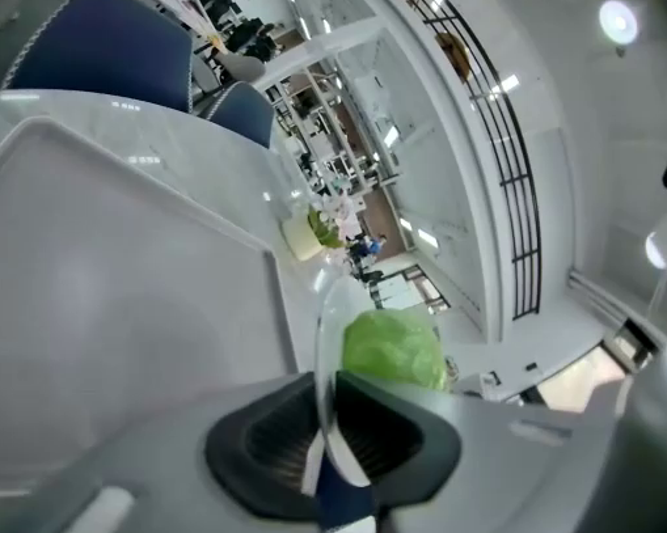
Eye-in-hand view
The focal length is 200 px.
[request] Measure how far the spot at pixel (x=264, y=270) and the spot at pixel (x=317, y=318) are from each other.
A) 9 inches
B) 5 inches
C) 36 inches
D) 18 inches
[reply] A
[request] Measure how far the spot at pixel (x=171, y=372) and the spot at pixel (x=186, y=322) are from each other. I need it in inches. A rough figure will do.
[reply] 2 inches
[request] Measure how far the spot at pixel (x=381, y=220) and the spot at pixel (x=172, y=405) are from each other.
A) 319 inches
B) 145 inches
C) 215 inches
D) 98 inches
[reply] C
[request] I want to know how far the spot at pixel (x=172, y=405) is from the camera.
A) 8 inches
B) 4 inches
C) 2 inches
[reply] B
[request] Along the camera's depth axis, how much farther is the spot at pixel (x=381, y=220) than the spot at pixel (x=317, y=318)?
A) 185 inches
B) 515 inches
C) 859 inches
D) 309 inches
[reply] A
